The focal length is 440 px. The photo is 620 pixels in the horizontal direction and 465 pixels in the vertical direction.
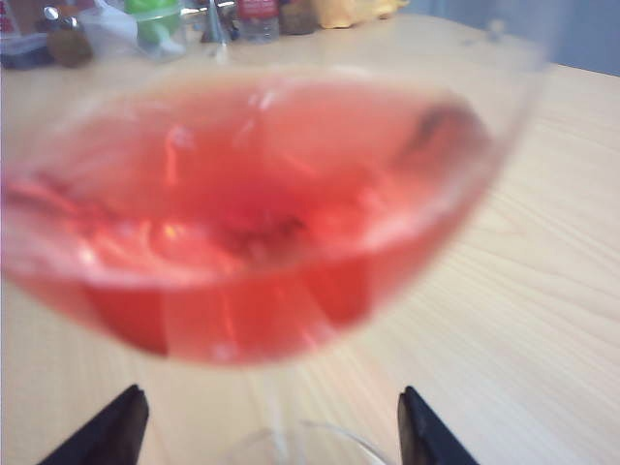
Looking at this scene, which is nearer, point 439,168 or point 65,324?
point 65,324

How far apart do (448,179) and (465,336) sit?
16.2cm

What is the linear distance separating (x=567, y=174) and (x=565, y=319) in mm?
170

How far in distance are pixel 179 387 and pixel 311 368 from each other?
5.8 cm

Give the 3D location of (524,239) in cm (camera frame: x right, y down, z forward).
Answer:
(12.9, 0.5, 27.3)

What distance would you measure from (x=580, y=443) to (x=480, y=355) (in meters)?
0.05

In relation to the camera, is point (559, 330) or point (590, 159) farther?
point (590, 159)

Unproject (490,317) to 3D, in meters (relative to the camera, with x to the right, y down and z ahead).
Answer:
(0.087, 0.043, 0.219)

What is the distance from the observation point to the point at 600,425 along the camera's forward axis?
16.9cm

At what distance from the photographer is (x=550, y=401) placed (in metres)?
0.18

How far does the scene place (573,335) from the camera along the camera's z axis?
0.679ft

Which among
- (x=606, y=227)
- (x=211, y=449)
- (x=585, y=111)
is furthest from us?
(x=585, y=111)

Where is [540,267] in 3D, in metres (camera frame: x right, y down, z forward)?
(0.127, 0.021, 0.250)

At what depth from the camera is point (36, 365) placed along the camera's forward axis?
206 mm

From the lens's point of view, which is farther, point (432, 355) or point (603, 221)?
point (603, 221)

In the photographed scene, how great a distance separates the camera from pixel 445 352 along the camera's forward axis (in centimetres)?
20.2

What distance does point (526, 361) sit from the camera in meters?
0.20

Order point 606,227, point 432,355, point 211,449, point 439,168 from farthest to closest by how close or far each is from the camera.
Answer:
point 439,168 > point 606,227 > point 432,355 > point 211,449

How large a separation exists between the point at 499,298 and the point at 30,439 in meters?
0.22

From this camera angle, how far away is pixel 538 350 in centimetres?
20.1

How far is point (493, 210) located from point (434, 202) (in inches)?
1.56

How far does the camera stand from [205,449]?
16.8 centimetres

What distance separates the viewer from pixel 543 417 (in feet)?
0.57
